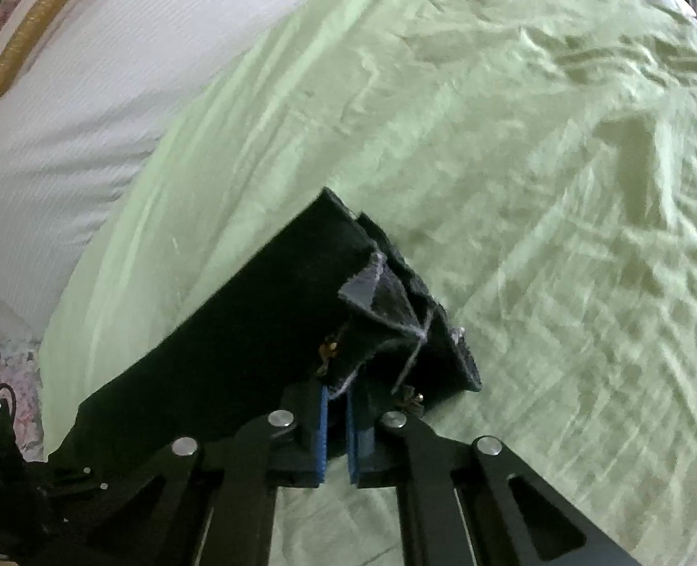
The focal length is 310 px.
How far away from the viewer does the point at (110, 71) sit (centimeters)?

31.5

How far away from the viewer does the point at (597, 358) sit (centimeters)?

9.3

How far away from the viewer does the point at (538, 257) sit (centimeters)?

12.2

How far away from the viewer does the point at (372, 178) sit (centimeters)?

18.8

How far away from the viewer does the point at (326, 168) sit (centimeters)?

21.0

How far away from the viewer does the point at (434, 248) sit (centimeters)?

15.2

